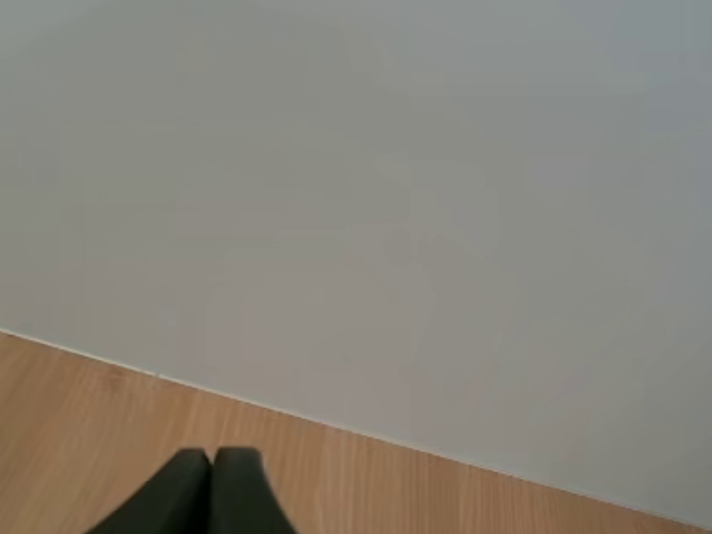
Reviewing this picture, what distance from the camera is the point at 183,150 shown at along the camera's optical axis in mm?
343

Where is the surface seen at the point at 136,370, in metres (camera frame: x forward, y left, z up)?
(0.421, 0.134, -0.063)

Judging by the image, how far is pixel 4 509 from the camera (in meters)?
0.323

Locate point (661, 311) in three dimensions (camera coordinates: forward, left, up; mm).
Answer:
(370, -153, -23)

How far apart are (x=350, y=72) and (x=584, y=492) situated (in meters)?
0.296

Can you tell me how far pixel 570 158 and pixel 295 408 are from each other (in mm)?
213

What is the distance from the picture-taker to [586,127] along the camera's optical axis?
1.054ft

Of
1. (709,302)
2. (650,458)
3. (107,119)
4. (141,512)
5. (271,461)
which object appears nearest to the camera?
(141,512)

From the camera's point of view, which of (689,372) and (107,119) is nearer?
(107,119)

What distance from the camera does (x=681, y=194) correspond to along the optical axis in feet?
1.096

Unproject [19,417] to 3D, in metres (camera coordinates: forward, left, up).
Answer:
(0.368, 0.183, -0.082)

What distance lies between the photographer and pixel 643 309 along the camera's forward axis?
370 mm

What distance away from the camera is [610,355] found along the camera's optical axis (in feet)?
1.272

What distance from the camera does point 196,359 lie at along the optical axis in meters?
0.414

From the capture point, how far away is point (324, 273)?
0.374 metres

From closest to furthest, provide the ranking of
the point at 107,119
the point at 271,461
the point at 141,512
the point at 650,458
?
the point at 141,512
the point at 107,119
the point at 271,461
the point at 650,458

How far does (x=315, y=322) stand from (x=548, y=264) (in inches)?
4.94

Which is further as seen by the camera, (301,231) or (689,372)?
(689,372)

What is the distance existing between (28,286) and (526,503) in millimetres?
319

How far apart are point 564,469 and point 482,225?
0.176 m

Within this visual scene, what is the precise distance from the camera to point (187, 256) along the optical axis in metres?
0.376

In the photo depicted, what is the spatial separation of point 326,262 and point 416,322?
0.060 m

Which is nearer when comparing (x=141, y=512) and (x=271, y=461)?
(x=141, y=512)
